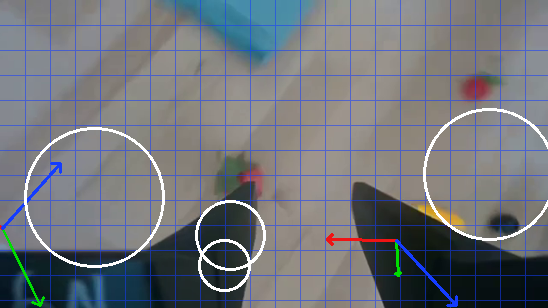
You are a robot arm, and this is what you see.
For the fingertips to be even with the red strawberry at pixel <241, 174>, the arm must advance 0.107 m.
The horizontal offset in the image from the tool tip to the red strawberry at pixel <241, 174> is 0.037 m to the left.
